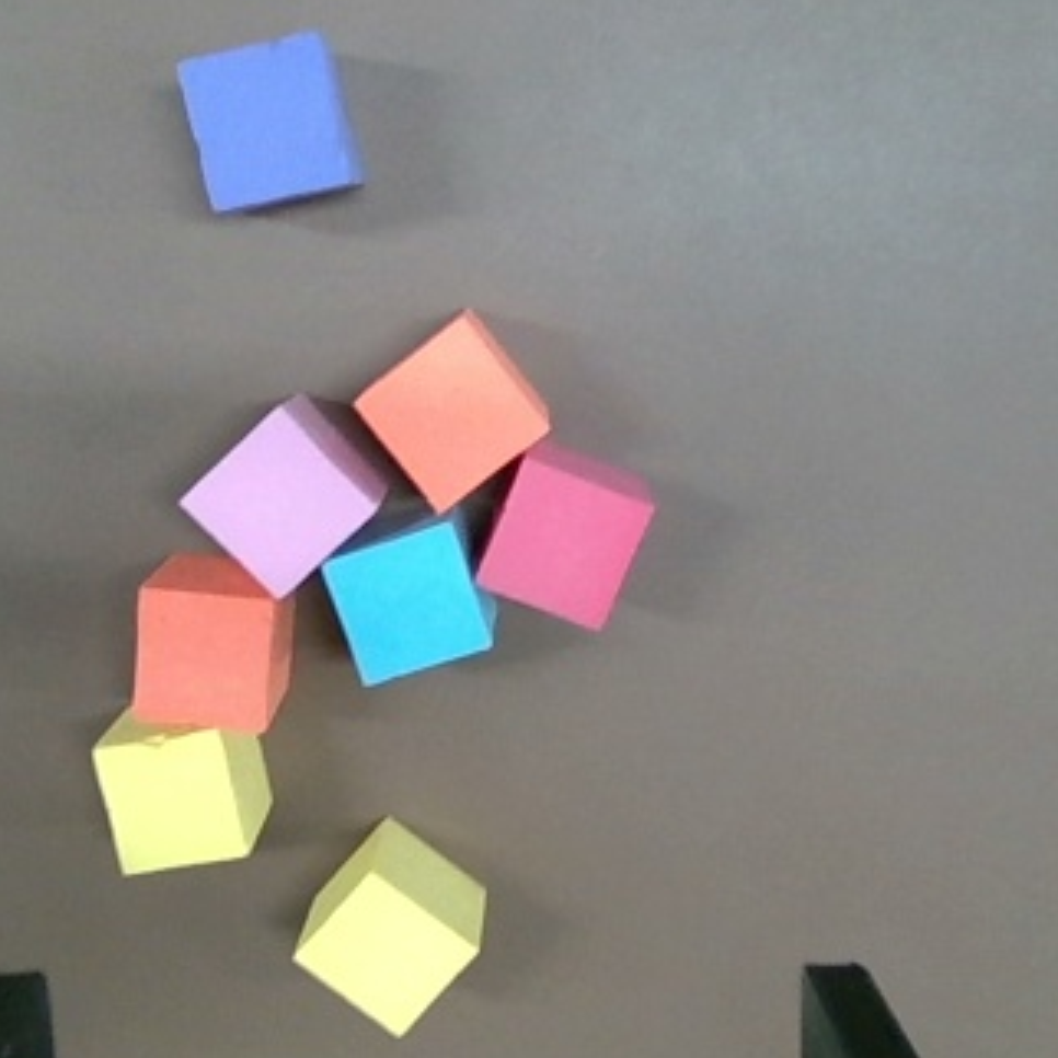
If the camera pans steadily, which direction, right or left, makes the orange block at [218, 635] drop out of view soonest? Right.
After rotating the picture half a turn, is the pink block at [576, 517] on the right or left of the blue block at [261, 106]? Left.
As the camera sees it, on which side, left or right, is the pink block at [576, 517] free to be touched without a sideways swipe also catching the orange block at [218, 635]? Right.
Of right or left, which half of the picture contains the blue block at [261, 106]? Left.
